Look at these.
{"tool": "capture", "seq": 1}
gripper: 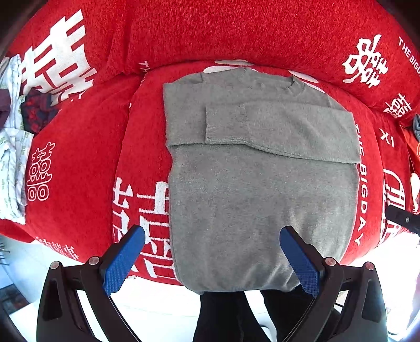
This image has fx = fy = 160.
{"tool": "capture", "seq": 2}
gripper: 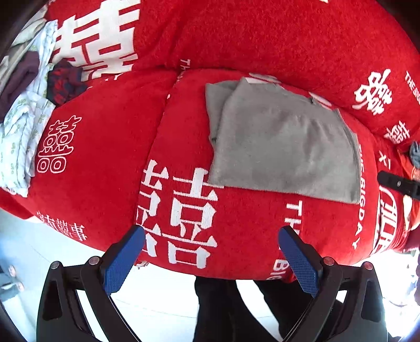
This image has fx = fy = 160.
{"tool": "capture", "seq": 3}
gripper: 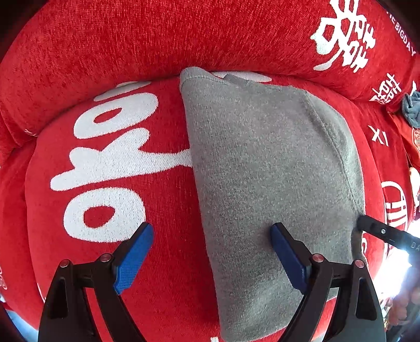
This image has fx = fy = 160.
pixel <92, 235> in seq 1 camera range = 0.282m
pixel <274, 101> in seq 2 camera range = 0.350m
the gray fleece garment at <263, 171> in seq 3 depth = 0.130m
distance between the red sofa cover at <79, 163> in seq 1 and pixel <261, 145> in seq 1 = 0.404m
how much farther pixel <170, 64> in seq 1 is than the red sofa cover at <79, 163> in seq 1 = 0.045m
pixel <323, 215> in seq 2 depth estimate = 0.305m
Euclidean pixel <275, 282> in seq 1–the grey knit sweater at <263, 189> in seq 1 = 0.199m
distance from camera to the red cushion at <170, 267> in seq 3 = 0.138m
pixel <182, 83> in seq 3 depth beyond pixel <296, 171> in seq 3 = 0.040m
